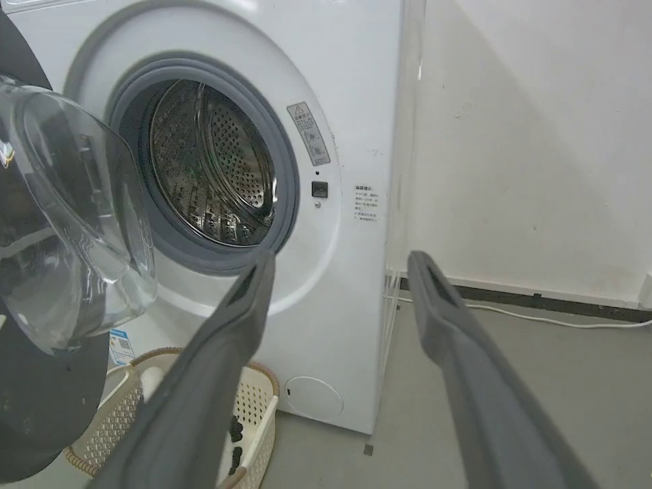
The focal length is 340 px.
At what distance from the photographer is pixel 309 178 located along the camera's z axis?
45.2cm

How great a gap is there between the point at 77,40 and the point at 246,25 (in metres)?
0.266

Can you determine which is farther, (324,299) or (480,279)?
(480,279)

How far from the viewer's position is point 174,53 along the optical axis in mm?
436

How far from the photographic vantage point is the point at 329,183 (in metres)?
0.443

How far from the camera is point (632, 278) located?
2.804 ft

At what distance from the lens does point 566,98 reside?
0.739 m

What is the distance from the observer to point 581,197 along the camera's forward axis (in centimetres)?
81.4

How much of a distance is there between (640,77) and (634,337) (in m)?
0.644

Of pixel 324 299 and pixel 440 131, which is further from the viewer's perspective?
pixel 440 131

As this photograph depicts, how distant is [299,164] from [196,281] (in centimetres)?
30.2

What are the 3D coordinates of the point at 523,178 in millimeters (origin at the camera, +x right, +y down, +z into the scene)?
(501, -168, 835)

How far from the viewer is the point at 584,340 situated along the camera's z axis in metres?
0.847

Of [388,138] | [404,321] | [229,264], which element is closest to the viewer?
[388,138]

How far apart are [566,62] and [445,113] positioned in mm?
271

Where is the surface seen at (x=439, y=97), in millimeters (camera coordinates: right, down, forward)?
(279, -366, 817)

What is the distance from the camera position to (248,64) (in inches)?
16.18

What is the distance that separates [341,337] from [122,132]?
46.8 cm

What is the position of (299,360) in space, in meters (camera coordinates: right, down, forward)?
(-0.046, 0.199, 0.575)

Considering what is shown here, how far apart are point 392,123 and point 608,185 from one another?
29.06 inches

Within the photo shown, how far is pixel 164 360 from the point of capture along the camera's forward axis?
25.16 inches

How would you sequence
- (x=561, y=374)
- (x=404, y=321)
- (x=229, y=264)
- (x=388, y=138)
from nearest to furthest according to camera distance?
1. (x=388, y=138)
2. (x=229, y=264)
3. (x=561, y=374)
4. (x=404, y=321)

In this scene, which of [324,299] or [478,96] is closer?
[324,299]
